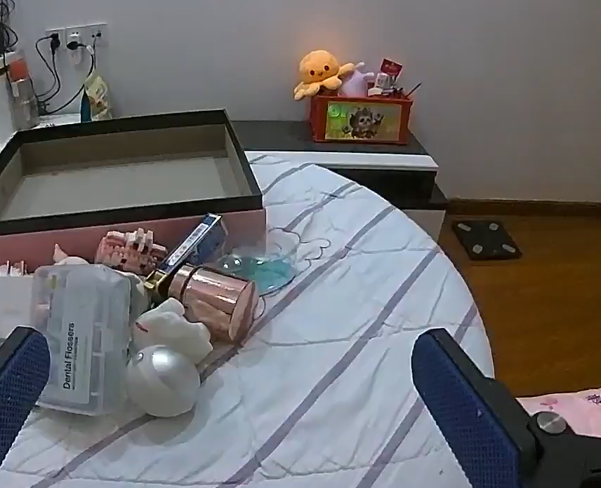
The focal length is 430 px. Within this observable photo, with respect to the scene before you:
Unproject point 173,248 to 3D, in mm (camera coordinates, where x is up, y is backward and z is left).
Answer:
(-4, -345, 104)

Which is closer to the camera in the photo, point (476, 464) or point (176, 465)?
point (476, 464)

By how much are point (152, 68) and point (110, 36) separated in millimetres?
200

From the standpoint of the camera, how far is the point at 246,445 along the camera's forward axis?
22.7cm

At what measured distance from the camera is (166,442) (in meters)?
0.222

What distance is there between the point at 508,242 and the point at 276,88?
112.5 cm

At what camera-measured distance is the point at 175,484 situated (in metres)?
0.202

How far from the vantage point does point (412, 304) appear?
1.092 ft

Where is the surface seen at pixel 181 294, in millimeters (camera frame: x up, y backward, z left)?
(-35, -285, 80)

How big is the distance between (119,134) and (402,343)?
0.416 m

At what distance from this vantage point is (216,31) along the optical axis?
134.1 centimetres

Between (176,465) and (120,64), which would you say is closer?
(176,465)

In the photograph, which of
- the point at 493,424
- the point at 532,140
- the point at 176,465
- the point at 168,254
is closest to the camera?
the point at 493,424

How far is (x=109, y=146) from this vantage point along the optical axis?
1.642ft

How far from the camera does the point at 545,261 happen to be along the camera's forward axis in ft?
5.272

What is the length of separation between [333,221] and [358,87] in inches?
40.54

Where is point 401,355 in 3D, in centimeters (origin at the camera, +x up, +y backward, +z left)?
(-7.8, -29.1, -7.2)

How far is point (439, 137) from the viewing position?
64.92 inches

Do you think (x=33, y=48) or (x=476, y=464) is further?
(x=33, y=48)

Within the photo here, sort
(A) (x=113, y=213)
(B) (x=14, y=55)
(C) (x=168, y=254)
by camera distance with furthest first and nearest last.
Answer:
(B) (x=14, y=55) > (C) (x=168, y=254) > (A) (x=113, y=213)

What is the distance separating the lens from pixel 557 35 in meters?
1.425

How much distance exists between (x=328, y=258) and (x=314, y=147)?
40.46 inches

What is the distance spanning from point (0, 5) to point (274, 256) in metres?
1.591
